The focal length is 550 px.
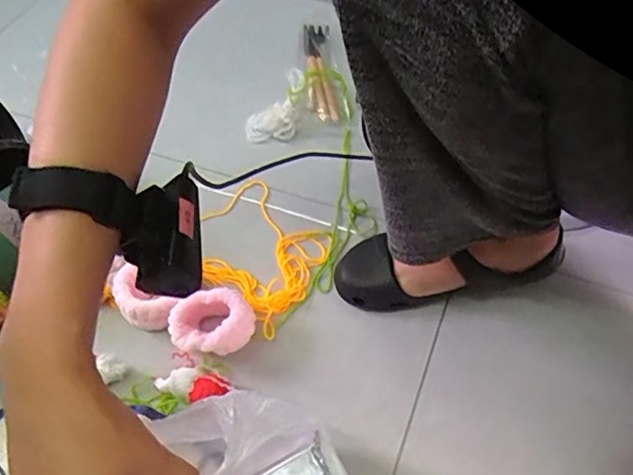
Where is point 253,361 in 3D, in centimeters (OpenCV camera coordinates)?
(-6.3, 12.2, 54.1)

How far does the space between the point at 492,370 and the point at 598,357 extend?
10.4 centimetres

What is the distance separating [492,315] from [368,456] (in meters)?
0.191

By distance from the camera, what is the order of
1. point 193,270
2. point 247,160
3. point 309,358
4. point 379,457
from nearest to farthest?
point 193,270 < point 379,457 < point 309,358 < point 247,160

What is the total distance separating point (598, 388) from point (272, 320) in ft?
1.054

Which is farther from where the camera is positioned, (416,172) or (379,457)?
(379,457)

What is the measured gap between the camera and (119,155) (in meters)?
0.310

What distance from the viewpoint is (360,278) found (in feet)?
1.838

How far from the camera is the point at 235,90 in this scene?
761 mm

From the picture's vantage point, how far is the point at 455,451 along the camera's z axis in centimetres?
49.4

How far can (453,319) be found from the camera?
1.832 ft

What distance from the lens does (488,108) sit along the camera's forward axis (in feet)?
0.990

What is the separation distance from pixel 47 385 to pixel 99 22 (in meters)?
0.190

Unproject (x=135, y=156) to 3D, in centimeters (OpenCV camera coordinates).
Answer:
(-10.5, -4.7, 31.8)

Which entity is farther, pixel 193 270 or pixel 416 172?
pixel 416 172

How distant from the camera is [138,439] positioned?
26.8 cm

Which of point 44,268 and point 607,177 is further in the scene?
point 607,177

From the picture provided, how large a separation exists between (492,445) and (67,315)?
0.396 metres

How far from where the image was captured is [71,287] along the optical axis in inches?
10.39

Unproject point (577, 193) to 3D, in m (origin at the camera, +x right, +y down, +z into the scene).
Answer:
(0.201, -0.034, 0.422)

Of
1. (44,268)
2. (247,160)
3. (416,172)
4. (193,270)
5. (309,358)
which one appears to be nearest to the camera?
(44,268)

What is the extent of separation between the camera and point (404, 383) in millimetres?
531

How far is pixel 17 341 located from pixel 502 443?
41.5 cm
